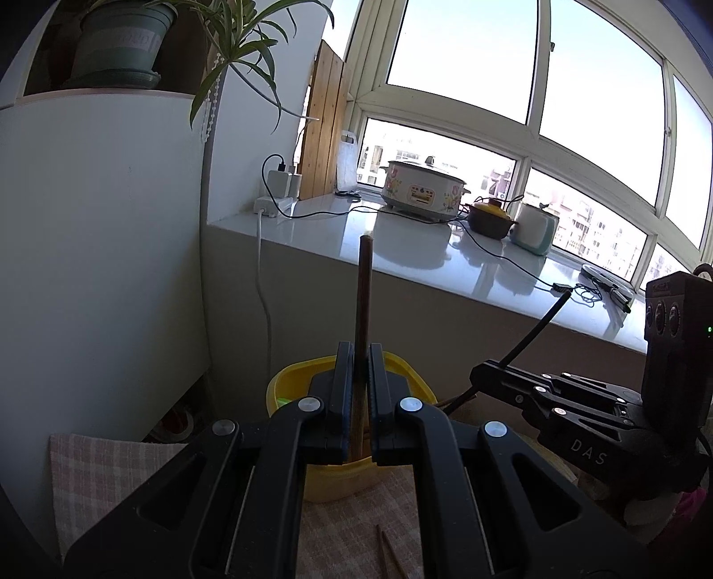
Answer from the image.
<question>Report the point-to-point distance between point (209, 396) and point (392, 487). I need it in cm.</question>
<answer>51.6</answer>
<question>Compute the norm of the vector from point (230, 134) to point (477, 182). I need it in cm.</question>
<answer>94.0</answer>
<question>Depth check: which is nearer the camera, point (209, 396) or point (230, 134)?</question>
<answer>point (230, 134)</answer>
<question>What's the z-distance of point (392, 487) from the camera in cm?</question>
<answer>26.1</answer>
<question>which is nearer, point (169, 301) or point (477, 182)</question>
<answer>point (169, 301)</answer>
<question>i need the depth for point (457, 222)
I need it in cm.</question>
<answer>93.3</answer>
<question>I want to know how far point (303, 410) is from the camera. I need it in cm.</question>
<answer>7.5</answer>
